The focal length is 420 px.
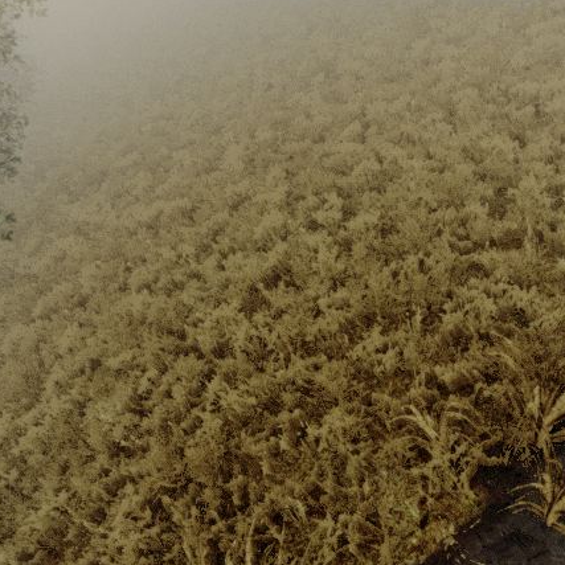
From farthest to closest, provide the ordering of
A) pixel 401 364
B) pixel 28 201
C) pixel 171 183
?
1. pixel 28 201
2. pixel 171 183
3. pixel 401 364

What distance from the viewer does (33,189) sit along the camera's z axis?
16.0 metres

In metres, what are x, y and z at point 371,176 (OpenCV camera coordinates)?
(1.79, -2.15, 8.32)

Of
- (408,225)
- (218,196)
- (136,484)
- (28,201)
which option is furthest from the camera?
(28,201)

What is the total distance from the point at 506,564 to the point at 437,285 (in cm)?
300

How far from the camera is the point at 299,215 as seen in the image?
26.7ft

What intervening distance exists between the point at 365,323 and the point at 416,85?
753cm

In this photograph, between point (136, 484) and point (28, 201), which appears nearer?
point (136, 484)

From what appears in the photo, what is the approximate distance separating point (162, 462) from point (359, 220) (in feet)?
14.9

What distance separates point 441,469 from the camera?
4.22m

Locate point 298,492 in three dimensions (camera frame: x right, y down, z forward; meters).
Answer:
(0.18, 2.25, 4.77)

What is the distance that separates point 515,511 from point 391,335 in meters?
2.30

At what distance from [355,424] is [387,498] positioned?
81 cm

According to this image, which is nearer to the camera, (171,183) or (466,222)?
(466,222)

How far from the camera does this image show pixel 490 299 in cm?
508

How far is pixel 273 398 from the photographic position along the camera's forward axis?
19.2 ft

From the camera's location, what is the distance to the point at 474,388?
4.91m

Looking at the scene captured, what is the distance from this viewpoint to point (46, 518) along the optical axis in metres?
5.51

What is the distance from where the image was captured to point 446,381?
4.96 m

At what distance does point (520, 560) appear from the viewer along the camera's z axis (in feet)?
12.9

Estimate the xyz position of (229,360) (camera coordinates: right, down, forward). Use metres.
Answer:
(-0.74, 1.07, 6.09)

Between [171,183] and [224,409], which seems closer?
[224,409]

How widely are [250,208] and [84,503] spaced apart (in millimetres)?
5389
